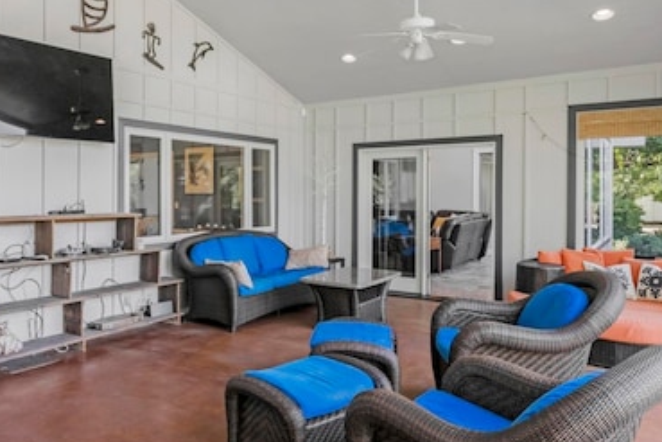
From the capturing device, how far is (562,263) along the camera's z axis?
639 cm

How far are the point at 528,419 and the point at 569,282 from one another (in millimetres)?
2349

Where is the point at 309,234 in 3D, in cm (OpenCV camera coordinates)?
(-38, 21, 880)

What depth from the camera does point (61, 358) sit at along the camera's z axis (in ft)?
14.9

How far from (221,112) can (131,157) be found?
5.34 feet

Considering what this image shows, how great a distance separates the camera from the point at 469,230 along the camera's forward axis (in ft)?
34.4

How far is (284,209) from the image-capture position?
829cm

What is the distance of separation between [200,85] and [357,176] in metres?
2.88

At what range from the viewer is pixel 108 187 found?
5502 mm

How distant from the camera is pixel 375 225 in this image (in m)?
8.51

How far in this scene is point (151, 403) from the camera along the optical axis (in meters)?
3.64

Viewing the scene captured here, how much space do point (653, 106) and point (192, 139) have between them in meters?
5.16

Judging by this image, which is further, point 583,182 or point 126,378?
point 583,182

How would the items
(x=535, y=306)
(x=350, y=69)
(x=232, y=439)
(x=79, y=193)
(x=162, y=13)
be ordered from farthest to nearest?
(x=350, y=69) → (x=162, y=13) → (x=79, y=193) → (x=535, y=306) → (x=232, y=439)

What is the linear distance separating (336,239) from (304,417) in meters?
6.20

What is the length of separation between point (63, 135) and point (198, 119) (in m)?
2.12

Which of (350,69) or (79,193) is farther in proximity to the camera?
(350,69)

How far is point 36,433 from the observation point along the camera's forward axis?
308 cm

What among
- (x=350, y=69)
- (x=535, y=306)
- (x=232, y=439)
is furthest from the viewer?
(x=350, y=69)

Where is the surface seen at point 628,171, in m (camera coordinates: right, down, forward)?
(3.32, -0.56, 7.01)

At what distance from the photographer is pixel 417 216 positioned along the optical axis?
819cm

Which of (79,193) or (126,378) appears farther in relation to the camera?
(79,193)

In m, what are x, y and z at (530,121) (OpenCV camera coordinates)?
(2.37, -1.22, 7.32)
